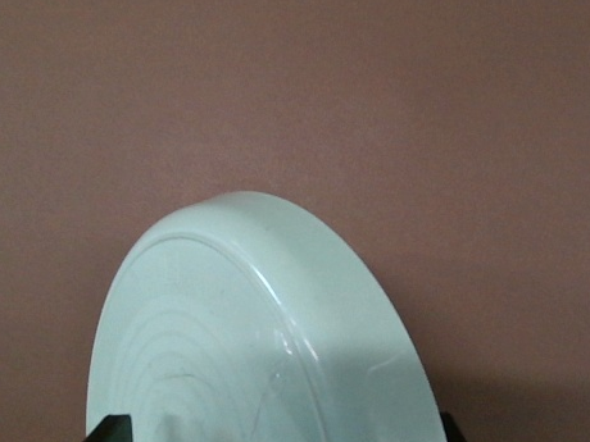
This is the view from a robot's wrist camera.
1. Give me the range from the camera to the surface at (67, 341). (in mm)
242 mm
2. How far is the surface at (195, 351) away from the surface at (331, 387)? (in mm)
52 mm
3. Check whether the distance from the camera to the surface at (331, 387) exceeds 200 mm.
nope
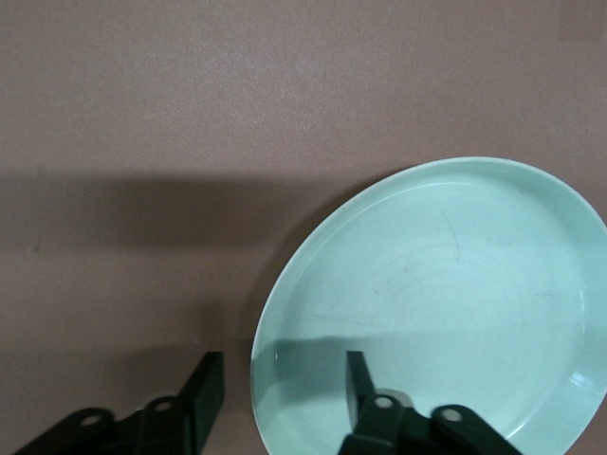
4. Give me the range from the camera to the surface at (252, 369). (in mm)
153 mm
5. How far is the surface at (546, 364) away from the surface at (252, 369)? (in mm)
154 mm
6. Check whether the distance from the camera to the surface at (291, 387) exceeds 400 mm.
nope
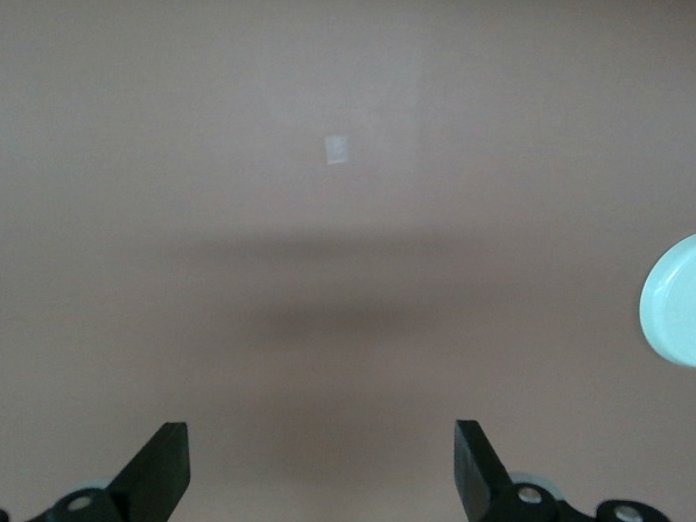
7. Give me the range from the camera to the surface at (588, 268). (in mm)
548 mm
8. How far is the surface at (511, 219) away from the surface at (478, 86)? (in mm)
156 mm
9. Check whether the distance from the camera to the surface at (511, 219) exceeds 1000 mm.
nope
